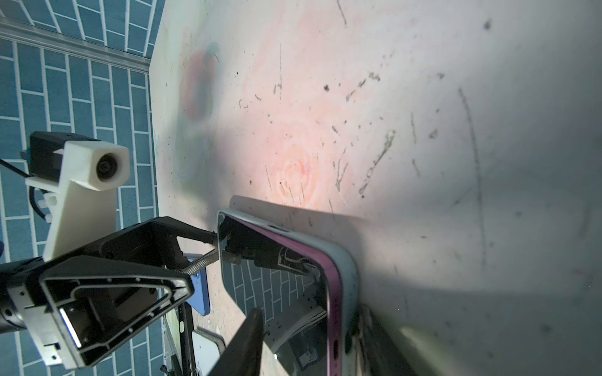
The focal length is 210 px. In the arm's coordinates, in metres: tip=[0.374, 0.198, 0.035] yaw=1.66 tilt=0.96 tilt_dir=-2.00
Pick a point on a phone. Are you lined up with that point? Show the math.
Phone: at (289, 273)
Spot straight below the gripper: (325, 307)
Gap right in the picture ≈ -0.029 m
Gap up in the picture ≈ 0.008 m
Picture right, in the arm's axes = (cos(yaw), sin(yaw)) = (cos(1.66), sin(1.66)) = (-0.089, 0.996)
Picture up, in the arm's axes = (-sin(yaw), cos(yaw)) = (-0.996, -0.089)
Move = gap right * picture right + gap up * picture up = -0.029 * (-0.089, 0.996) + 0.008 * (-0.996, -0.089) = (-0.005, -0.030) m
Goal = tip + move = (0.374, 0.198) + (-0.005, -0.030) = (0.369, 0.168) m
Distance to move = sqrt((-0.005)^2 + (-0.030)^2) = 0.030 m
Lined up (within 0.02 m)? 0.030 >= 0.02, so no
